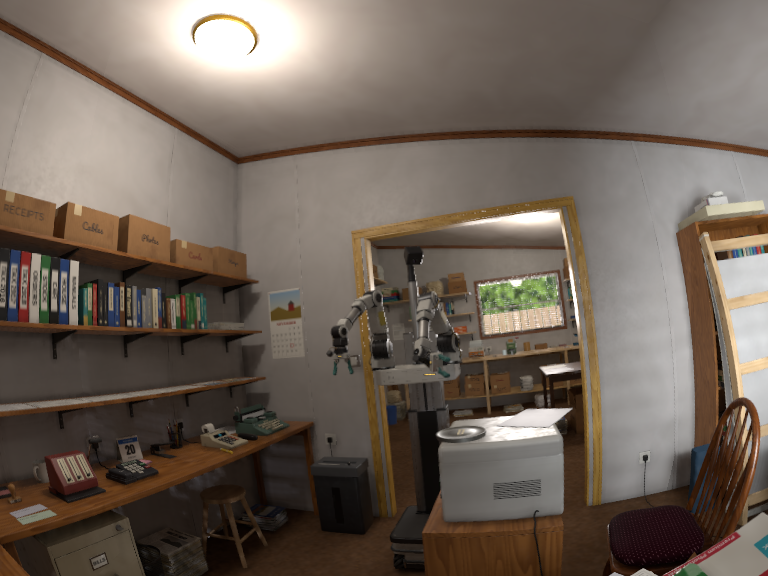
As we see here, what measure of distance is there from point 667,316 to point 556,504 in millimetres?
1754

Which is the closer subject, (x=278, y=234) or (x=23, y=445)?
(x=23, y=445)

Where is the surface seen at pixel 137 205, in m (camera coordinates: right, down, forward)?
(-1.560, -0.522, 2.103)

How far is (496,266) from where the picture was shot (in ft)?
21.180

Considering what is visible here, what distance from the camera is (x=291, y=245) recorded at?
2.967 m

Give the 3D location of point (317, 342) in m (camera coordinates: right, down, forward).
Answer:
(-0.487, 0.399, 2.821)

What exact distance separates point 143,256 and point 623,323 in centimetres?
290.7

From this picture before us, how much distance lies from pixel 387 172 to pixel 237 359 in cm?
185.9

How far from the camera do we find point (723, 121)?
69.91 inches

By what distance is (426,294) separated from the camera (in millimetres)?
1825

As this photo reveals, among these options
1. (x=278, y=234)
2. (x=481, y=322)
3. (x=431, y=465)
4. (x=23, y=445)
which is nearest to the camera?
(x=23, y=445)

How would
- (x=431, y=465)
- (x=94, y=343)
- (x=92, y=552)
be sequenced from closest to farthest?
(x=92, y=552), (x=94, y=343), (x=431, y=465)

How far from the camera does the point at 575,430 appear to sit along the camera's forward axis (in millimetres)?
3866

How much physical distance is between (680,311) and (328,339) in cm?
249.4

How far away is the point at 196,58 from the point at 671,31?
2481 mm

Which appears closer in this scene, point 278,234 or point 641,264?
point 641,264

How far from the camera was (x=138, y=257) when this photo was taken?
5.828 ft

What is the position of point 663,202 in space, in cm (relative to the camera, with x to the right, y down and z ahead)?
(193.3, -59.1, 218.5)

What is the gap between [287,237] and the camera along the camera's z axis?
9.796 feet

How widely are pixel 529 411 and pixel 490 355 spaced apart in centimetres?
484.3

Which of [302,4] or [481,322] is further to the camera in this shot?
[481,322]

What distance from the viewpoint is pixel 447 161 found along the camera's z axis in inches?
105.10

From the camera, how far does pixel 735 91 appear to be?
4.741 feet
